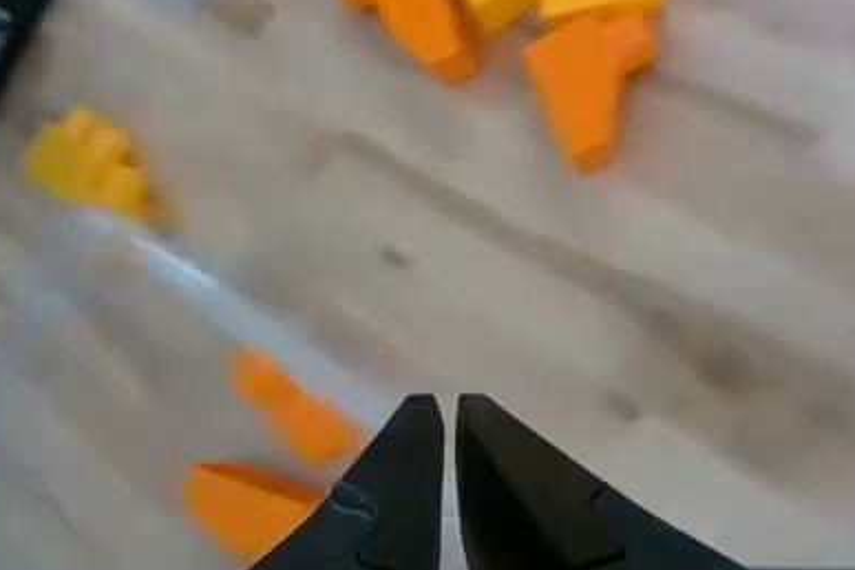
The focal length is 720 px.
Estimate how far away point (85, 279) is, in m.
0.492
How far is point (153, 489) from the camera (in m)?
0.443
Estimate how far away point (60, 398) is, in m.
0.487
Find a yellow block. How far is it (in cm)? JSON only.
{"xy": [82, 162], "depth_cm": 46.7}
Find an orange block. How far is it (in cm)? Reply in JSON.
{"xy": [250, 504], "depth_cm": 37.0}
